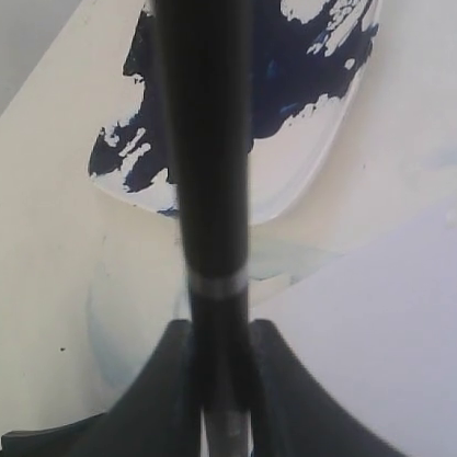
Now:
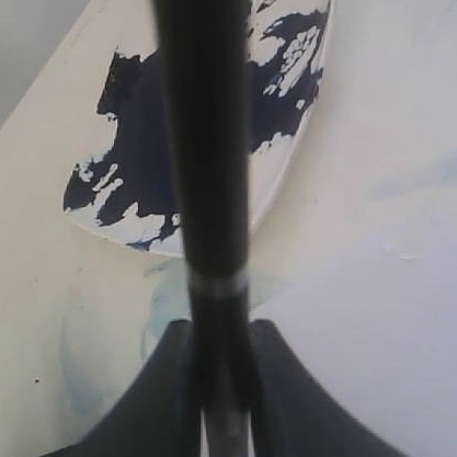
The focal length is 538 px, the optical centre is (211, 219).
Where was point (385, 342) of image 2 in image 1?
[443, 319]
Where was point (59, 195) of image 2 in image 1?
[84, 160]
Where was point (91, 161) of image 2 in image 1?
[117, 125]
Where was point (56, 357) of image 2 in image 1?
[82, 326]
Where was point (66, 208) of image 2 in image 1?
[91, 173]
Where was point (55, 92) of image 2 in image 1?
[76, 53]
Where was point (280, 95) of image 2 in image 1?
[326, 55]
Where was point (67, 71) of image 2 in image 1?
[89, 31]
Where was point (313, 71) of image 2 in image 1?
[366, 28]
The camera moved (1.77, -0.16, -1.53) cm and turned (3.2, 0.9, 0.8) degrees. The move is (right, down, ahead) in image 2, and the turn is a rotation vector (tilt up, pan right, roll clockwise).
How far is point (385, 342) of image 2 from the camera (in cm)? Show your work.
In image 1: (443, 319)
Lens distortion: small
With the camera's turn undone = (443, 319) rotated by (-3.2, -0.9, -0.8) degrees = (437, 346)
Shift in x = 437 − 385 = 52 px
Pixels from centre = 437 − 211 = 226 px
Depth = (focal length × move right − pixels from centre × move ahead) / shift = (538 × 1.77 − 226 × (-1.53)) / 52 = (952.26 − (-345.78)) / 52 = 1298.04 / 52 = 25.0 cm
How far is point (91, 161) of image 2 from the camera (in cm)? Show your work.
In image 1: (117, 125)
Lens distortion: small
With the camera's turn undone = (117, 125) rotated by (-3.2, -0.9, -0.8) degrees = (108, 157)
Shift in x = 108 − 91 = 17 px
Pixels from centre = 108 − 211 = -103 px
Depth = (focal length × move right − pixels from centre × move ahead) / shift = (538 × 1.77 − (-103) × (-1.53)) / 17 = (952.26 − 157.59) / 17 = 794.67 / 17 = 46.7 cm
